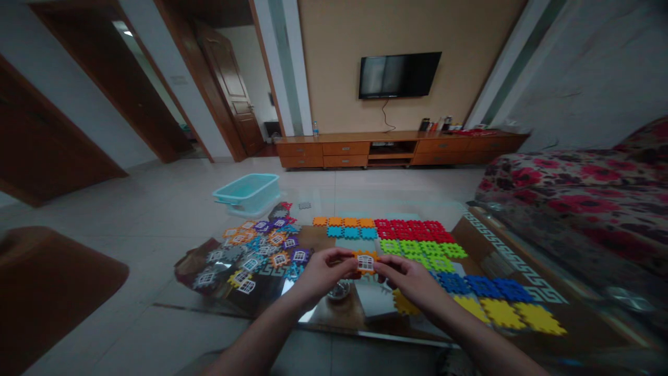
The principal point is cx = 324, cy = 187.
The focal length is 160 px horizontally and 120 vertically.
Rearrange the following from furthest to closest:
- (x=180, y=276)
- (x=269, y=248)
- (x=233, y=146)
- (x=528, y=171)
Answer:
(x=233, y=146)
(x=528, y=171)
(x=180, y=276)
(x=269, y=248)

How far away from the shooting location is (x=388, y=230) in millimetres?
542

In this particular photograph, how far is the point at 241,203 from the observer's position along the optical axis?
0.60m

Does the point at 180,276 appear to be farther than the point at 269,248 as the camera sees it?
Yes

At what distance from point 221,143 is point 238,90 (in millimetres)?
1081

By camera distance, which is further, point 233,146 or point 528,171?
point 233,146

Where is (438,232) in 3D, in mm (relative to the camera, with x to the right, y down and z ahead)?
(369, 194, 525)

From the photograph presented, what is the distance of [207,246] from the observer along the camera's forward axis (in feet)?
2.43

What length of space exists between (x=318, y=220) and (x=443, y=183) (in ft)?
6.38

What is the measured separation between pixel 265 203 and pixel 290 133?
5.554 ft

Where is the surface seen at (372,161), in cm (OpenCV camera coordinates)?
(56.4, -40.7, 194.3)

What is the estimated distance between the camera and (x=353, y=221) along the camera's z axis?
59.4 centimetres

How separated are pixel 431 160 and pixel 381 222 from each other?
162.5 centimetres

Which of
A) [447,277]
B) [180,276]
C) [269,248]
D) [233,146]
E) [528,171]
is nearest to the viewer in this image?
[447,277]

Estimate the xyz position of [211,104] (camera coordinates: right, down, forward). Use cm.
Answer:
(-136.0, -129.6, 192.2)

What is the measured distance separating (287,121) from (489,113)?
7.351ft

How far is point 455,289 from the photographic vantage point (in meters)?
0.37

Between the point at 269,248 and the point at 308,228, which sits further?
the point at 308,228

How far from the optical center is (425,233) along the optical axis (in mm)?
522

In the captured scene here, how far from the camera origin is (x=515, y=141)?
1522 millimetres

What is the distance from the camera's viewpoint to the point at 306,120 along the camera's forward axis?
1902 mm

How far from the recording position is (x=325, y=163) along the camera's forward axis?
6.397 feet

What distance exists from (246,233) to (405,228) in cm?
55.2
